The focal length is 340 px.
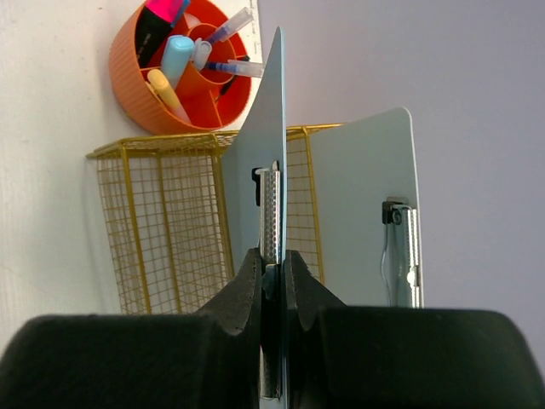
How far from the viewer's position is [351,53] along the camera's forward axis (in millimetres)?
448

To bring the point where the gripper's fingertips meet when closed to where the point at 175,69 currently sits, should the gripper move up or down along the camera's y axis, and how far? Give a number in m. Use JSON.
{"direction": "up", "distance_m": 0.156}

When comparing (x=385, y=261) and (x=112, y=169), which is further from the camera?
(x=112, y=169)

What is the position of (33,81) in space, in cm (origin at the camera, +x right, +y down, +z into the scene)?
(-24.6, -12.7, 33.5)

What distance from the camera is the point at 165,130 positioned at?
0.382 meters

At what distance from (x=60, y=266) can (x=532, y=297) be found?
1.606 feet

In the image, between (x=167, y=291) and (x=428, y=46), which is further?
(x=167, y=291)

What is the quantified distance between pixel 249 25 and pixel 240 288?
54.6cm

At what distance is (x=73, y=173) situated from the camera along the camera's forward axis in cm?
35.9

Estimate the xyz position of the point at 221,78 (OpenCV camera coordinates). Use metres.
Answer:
(-0.060, -0.141, 0.368)

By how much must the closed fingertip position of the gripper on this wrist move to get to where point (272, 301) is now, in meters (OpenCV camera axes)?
(0.001, 0.010, -0.031)

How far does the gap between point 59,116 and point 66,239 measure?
5.12 inches

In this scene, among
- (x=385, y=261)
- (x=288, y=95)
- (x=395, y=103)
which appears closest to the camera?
(x=385, y=261)

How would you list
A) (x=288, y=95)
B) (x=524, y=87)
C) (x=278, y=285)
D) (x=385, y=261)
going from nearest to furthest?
(x=278, y=285)
(x=385, y=261)
(x=524, y=87)
(x=288, y=95)

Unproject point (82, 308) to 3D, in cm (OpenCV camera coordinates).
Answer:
(-21.3, 11.2, 36.4)

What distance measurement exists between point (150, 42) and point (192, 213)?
21.1cm

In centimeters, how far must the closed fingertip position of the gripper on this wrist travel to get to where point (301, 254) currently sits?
22.9

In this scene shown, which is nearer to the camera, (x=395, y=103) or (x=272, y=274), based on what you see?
(x=272, y=274)

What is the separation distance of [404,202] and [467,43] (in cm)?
24.8

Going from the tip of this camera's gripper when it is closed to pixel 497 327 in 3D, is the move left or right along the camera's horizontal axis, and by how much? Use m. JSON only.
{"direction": "right", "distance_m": 0.024}

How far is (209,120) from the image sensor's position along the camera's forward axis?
38.4 centimetres

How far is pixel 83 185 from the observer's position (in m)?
0.366

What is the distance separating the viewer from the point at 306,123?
0.513 meters

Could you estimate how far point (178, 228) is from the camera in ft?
1.429

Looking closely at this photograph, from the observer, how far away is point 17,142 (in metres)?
0.325

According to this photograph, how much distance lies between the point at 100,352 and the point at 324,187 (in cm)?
28.9

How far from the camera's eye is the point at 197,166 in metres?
0.455
